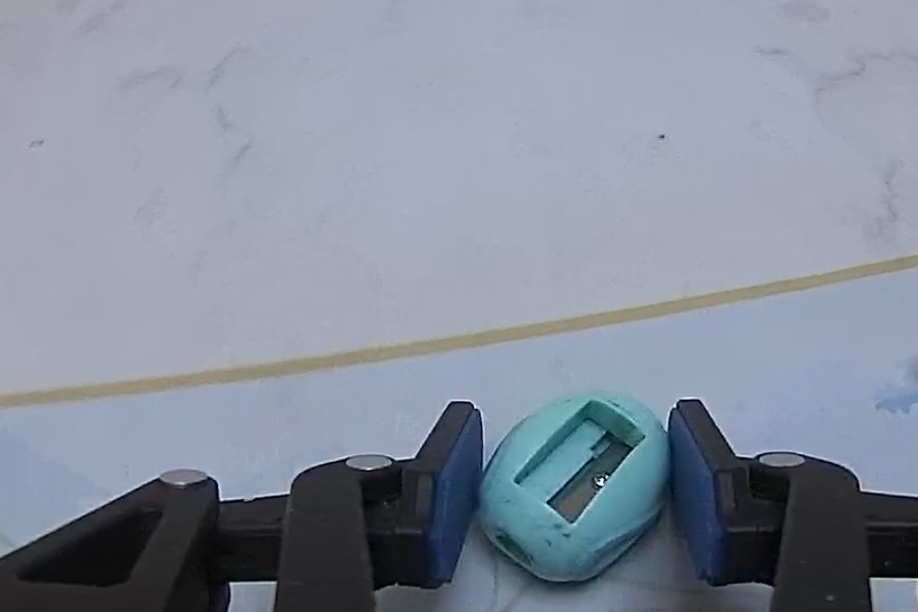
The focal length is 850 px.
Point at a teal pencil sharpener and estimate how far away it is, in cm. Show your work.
Position in the image: (573, 484)
Edge pixels: (505, 553), (649, 409)
Size in the image = √((649 - 505)² + (553 - 409)²) = 204 px
Physical size ≈ 3.7 cm
Distance from the camera = focal length · physical size / size in the image = 850 · 3.7 / 204 = 15.4 cm
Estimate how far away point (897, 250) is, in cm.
22.1
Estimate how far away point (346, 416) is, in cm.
17.8
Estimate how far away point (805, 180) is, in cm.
24.1
